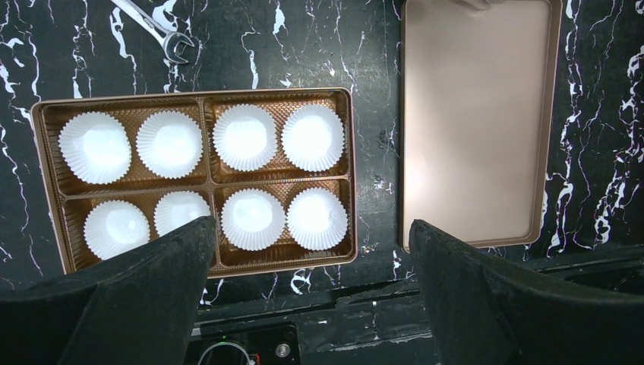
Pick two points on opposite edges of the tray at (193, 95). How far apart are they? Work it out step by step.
True size: about 32.3 cm
Edges: (46, 194), (356, 177)
Apparent size = sqrt((356 - 46)^2 + (194 - 177)^2) = 310 px
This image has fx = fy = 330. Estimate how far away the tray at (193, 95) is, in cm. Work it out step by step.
Distance from the camera = focal length * true size / apparent size = 330 * 32.3 / 310 = 34.4 cm
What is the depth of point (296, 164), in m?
0.380
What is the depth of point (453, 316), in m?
0.101
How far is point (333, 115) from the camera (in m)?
0.370
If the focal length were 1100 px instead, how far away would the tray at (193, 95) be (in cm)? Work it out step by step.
Distance from the camera = focal length * true size / apparent size = 1100 * 32.3 / 310 = 114.6 cm
